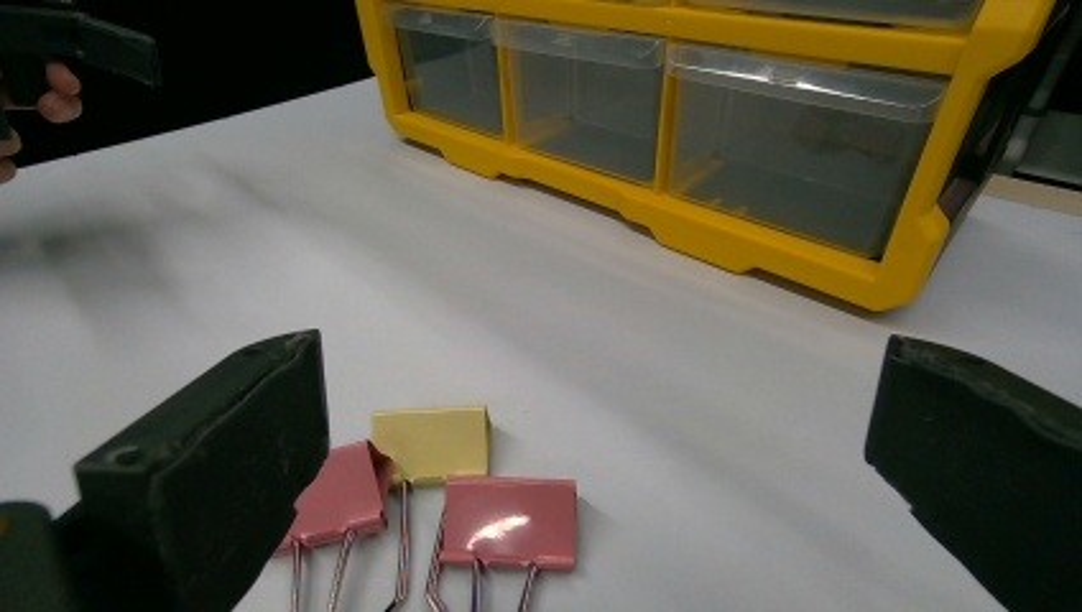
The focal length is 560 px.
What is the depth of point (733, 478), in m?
0.192
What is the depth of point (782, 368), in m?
0.233
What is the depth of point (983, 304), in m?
0.258
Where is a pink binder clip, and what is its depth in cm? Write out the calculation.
Location: (509, 526)
Edge pixels: (437, 544), (575, 544)
Size in the image = 575 − 437 = 138 px
Real size ≈ 4.3 cm
Distance from the camera = focal length × real size / size in the image = 560 × 4.3 / 138 = 17.4 cm
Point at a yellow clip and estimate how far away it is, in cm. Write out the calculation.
Location: (435, 439)
Edge pixels: (381, 449), (488, 443)
Size in the image = √((488 − 381)² + (449 − 443)²) = 107 px
Real size ≈ 3.8 cm
Distance from the camera = focal length × real size / size in the image = 560 × 3.8 / 107 = 19.9 cm
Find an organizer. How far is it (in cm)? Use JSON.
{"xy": [764, 123], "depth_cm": 25.6}
